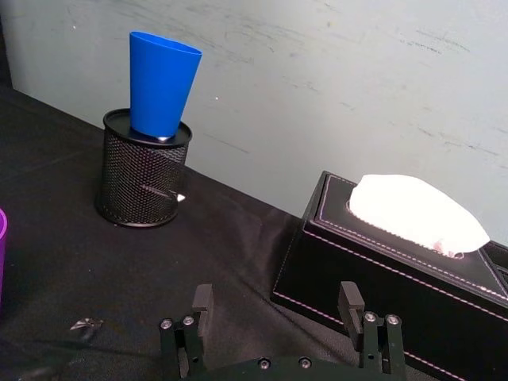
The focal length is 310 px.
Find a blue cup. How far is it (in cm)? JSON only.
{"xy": [164, 63], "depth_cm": 25.5}
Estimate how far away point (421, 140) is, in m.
0.583
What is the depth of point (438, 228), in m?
0.281
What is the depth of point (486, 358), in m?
0.251
